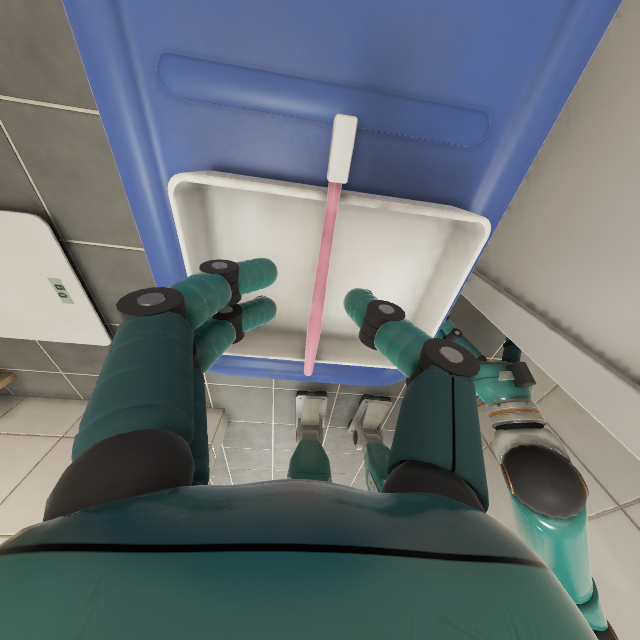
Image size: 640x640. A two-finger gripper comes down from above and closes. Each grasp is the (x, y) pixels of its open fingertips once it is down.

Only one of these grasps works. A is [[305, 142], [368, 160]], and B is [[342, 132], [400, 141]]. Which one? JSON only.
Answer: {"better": "A", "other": "finger_hits_object"}

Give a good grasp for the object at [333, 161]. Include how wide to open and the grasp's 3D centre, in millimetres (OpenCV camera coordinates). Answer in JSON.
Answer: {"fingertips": [[308, 149], [365, 159]], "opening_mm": 33, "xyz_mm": [10, -94, 127]}

